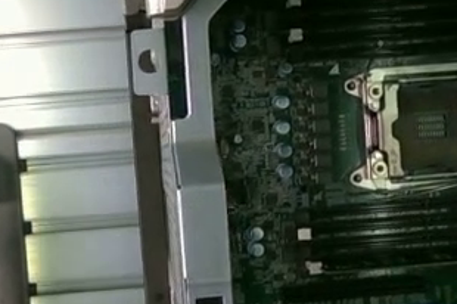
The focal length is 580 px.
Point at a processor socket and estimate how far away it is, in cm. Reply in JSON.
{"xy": [432, 114], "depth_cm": 35.2}
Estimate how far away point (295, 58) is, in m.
0.350
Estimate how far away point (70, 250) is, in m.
0.372
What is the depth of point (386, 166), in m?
0.352
